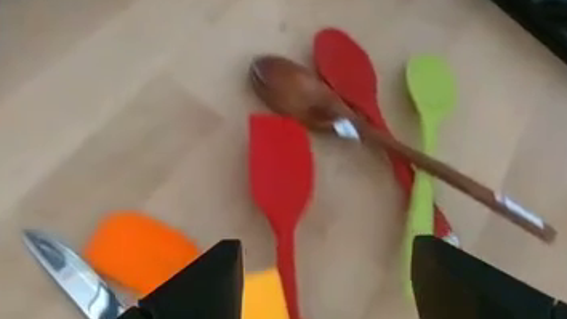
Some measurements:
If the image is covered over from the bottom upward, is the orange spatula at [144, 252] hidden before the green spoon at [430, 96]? yes
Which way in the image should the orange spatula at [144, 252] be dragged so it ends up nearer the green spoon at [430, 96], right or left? right
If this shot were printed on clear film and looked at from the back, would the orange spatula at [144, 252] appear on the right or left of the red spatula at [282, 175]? right
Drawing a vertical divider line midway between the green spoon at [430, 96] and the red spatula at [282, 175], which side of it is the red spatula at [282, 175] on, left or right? left
